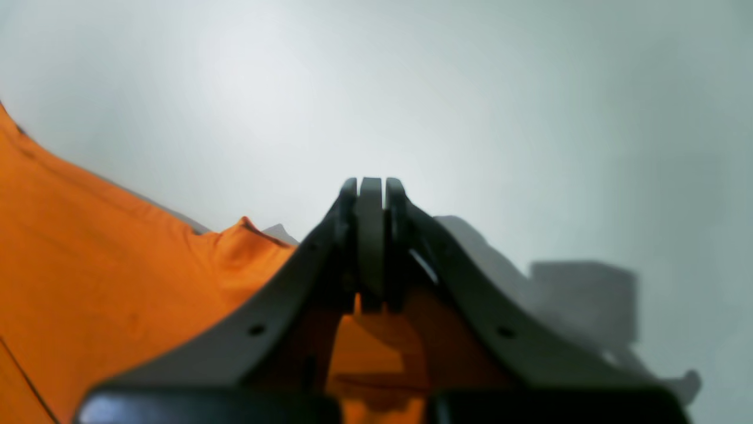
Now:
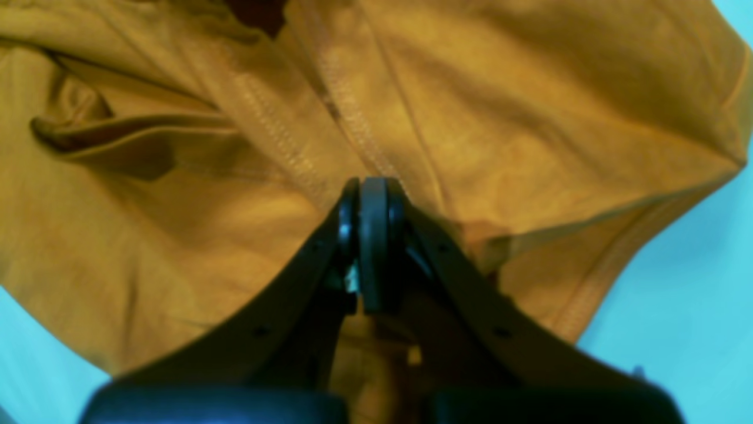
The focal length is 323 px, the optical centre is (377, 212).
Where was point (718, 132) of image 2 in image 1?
out of view
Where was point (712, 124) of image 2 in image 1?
out of view
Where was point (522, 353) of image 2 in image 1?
on the gripper
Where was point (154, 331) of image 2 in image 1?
out of view
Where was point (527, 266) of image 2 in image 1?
out of view
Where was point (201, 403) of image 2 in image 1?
on the gripper
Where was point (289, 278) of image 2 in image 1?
on the gripper
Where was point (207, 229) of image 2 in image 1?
out of view
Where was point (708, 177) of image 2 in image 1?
out of view
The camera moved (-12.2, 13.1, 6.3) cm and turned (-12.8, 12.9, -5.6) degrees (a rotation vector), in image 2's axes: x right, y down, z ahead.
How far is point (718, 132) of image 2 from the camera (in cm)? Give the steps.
Same point in image 1: out of view, so can't triangulate
Depth by eye ≈ 10.5 cm
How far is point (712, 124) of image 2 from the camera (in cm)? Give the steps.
Same point in image 1: out of view, so can't triangulate
Depth by eye ≈ 10.5 cm
